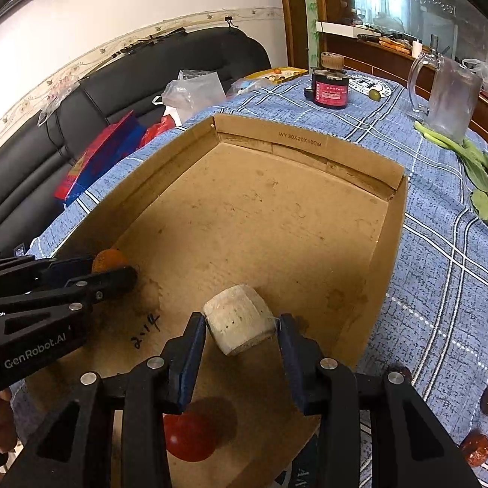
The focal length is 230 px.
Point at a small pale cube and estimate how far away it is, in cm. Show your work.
Position in the image: (240, 319)
Edges: (211, 333), (265, 303)
Apparent span = √((265 − 211)² + (333 − 303)²) = 62 px
Physical span ≈ 3.2 cm
Distance = focal length × physical span / apparent span = 230 × 3.2 / 62 = 11.9 cm
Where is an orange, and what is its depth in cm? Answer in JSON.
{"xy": [108, 259], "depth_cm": 14.4}
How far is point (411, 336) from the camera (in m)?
0.12
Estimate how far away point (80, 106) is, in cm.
61.1
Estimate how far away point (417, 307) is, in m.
0.13
